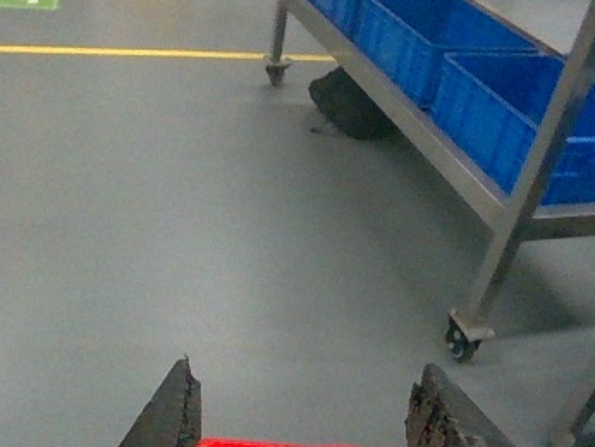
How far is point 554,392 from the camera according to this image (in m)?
1.576

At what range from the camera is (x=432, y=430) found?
89 mm

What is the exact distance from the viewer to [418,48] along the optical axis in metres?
1.746

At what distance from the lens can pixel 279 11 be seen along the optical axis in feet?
8.336

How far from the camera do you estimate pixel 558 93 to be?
4.123ft

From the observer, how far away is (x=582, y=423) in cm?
136.5

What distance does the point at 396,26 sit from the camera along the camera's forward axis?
183.8cm

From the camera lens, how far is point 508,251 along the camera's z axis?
1.423 m

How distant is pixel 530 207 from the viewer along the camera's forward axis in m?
1.362
